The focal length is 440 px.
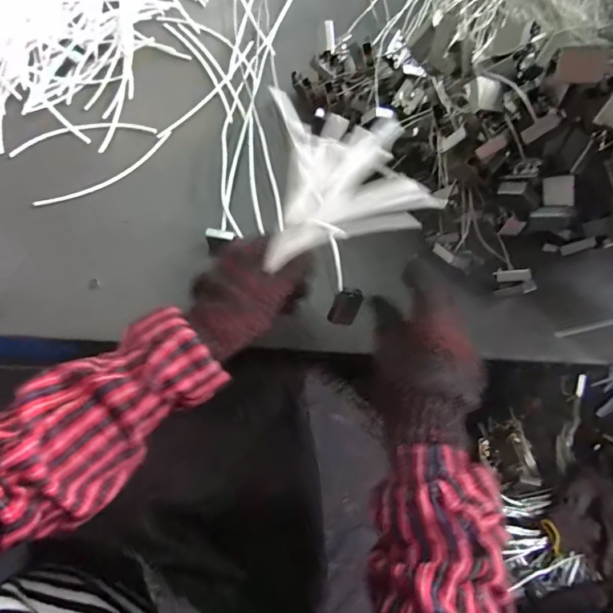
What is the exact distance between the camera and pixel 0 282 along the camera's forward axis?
0.493 metres

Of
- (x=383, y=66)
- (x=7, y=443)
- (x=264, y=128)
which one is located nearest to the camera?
(x=7, y=443)

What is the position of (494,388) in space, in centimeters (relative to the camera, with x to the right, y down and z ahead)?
(35.5, 15.5, 83.0)

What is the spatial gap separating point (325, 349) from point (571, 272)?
30.5 centimetres

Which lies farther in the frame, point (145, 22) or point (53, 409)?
point (145, 22)

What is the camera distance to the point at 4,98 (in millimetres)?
554

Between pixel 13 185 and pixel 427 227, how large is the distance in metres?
0.496

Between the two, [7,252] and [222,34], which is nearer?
[7,252]

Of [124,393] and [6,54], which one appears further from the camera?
[6,54]

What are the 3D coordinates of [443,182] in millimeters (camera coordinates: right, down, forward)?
(151, -137, 479)

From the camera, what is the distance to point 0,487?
29.7 cm

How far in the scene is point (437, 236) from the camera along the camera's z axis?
0.493 metres

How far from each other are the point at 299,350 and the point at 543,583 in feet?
1.821

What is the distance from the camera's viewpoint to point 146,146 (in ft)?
1.761

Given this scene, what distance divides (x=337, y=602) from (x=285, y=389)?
0.221 metres

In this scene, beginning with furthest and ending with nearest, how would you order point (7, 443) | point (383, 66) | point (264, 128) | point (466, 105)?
point (264, 128) > point (383, 66) > point (466, 105) > point (7, 443)

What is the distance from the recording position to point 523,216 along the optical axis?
0.427 metres

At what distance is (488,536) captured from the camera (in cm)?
29.9

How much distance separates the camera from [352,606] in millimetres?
454

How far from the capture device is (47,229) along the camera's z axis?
51.1cm

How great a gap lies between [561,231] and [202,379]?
14.89 inches

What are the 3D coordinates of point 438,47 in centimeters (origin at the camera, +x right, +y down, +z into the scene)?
(12.6, -24.7, 41.0)

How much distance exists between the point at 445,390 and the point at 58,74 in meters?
0.604
